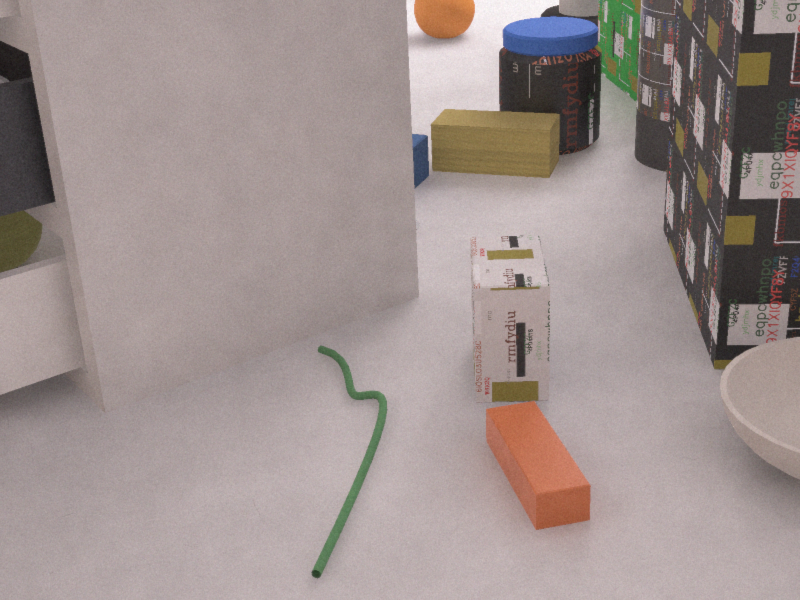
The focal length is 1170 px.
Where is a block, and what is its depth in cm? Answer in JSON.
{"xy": [495, 142], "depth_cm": 90.2}
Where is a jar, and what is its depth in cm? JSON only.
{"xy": [554, 75], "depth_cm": 91.4}
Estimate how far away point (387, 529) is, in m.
0.514
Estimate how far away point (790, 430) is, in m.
0.563
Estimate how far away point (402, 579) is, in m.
0.483
